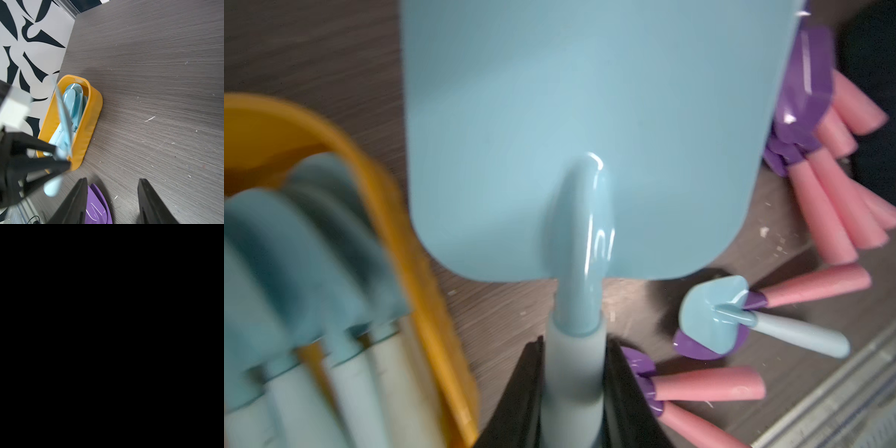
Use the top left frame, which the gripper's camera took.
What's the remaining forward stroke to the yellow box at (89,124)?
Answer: 0.209 meters
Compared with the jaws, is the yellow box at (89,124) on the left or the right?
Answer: left
